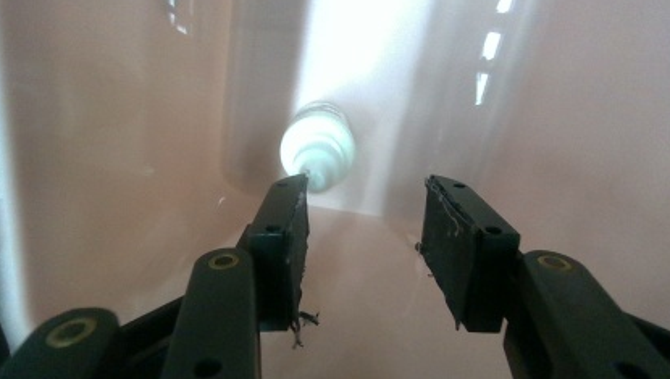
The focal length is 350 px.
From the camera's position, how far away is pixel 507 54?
0.173 m

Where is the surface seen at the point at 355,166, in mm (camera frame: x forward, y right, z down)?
(193, 12, -12)

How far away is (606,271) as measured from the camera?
0.728 ft

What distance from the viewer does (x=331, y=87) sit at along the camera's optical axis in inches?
7.01

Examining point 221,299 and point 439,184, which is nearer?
point 221,299

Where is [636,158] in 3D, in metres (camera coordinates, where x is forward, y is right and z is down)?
(0.193, 0.166, -0.017)

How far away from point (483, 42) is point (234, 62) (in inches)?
4.83

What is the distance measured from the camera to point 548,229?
21.0 centimetres

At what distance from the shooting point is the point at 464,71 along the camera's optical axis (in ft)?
0.578

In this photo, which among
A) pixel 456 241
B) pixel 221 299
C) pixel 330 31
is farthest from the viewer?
pixel 330 31

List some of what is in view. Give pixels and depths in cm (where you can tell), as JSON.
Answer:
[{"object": "pink floor", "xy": [136, 195]}, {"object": "small white bottle", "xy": [317, 145], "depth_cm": 12.8}]

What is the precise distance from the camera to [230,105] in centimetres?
18.0

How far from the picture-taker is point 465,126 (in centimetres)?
18.6

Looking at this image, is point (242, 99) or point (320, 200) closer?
point (242, 99)

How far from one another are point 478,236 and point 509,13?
0.141 meters

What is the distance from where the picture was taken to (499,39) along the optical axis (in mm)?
171

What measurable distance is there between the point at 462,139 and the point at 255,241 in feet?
0.480

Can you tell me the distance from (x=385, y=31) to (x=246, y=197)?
114 millimetres
